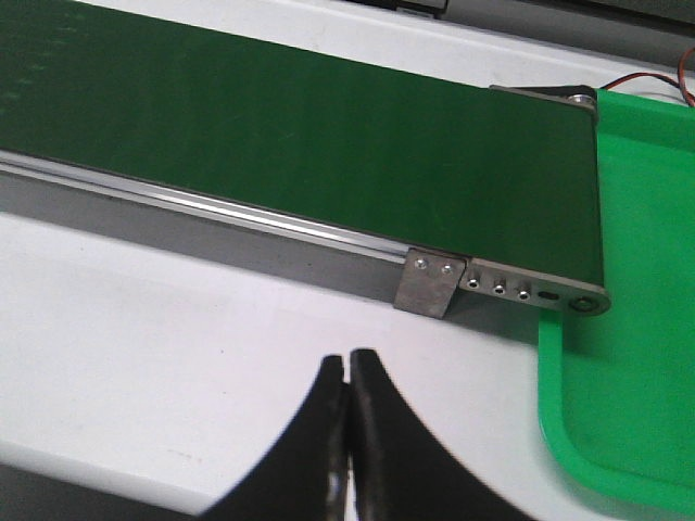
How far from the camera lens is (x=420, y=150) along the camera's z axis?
0.345 metres

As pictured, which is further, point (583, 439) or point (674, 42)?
point (674, 42)

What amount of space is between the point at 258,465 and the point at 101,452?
0.266 m

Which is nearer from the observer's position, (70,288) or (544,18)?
(70,288)

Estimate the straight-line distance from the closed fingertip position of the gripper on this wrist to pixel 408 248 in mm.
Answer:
195

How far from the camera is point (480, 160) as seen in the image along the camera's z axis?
344 mm

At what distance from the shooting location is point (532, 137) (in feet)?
1.176

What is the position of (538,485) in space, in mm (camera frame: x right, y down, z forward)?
(109, 133, 302)

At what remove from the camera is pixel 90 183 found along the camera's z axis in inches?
12.69

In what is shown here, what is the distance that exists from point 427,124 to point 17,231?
0.947ft

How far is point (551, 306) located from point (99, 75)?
32.3 centimetres

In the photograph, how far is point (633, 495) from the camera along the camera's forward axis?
0.274 metres

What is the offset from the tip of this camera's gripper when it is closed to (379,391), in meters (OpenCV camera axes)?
(0.003, -0.007, -0.024)

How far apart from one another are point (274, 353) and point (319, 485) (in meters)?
0.274

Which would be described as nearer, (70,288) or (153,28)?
(70,288)

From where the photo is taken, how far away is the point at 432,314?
1.159ft

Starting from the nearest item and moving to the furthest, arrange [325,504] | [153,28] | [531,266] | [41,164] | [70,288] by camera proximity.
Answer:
[325,504]
[531,266]
[41,164]
[70,288]
[153,28]

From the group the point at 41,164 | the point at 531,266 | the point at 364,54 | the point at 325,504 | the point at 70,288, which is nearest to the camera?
the point at 325,504

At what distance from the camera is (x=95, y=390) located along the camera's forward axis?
0.314 m

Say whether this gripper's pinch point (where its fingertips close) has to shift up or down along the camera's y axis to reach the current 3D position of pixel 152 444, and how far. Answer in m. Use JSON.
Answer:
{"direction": "down", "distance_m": 0.077}

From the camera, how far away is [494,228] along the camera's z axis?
31.3cm

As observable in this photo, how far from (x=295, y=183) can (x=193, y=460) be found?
167 millimetres

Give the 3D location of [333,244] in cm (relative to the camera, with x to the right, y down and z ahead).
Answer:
(-0.6, -0.2, 31.2)

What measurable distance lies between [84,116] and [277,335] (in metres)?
0.183

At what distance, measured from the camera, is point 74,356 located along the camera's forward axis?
324 millimetres

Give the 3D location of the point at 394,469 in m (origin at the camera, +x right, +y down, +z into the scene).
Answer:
(0.007, 0.029, 0.070)

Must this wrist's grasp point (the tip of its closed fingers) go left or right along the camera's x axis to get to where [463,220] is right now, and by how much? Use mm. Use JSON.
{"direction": "right", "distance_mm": 67}
